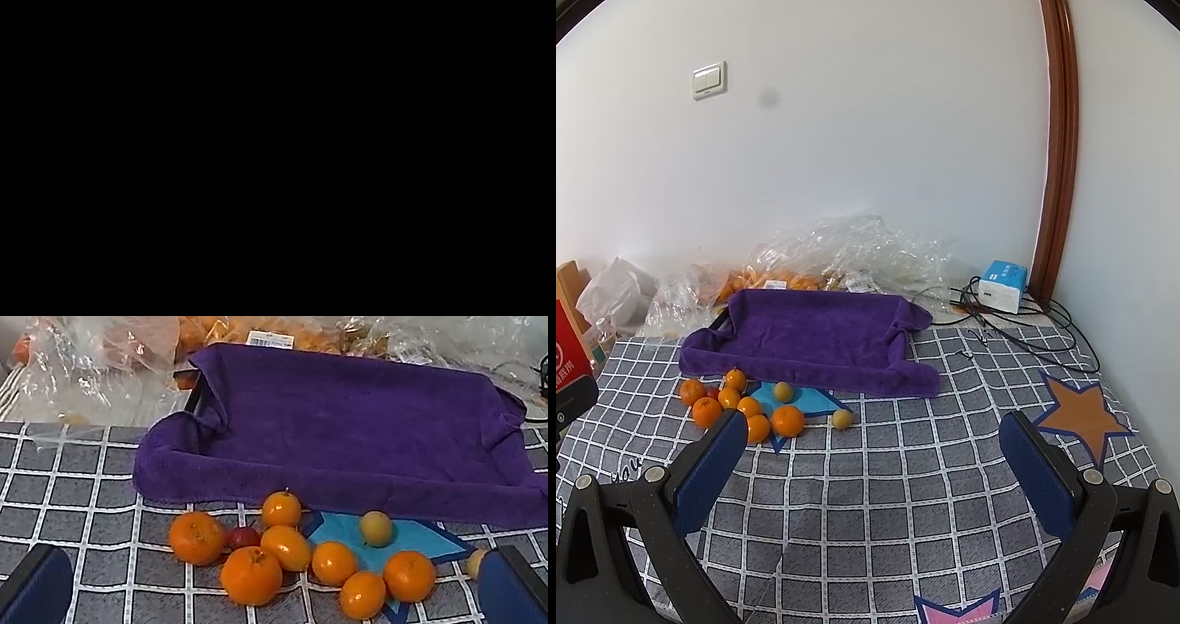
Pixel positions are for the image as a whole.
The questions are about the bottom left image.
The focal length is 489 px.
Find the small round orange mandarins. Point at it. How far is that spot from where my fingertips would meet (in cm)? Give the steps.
Where the fingertips would meet: at (276, 537), depth ~ 13.1 cm
Small round orange mandarins: at (251, 575), depth ~ 31.0 cm
Forward = object depth - fingertip depth = 31.0 - 13.1 = 17.9 cm
Right of the fingertips ~ -1.6 cm
Down from the fingertips ~ 7.4 cm
Distance = sqrt(forward**2 + right**2 + down**2) = sqrt(17.9**2 + (-1.6)**2 + 7.4**2) = 19.4 cm
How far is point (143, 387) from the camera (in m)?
0.485
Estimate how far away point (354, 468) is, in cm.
44.3
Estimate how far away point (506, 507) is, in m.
0.387
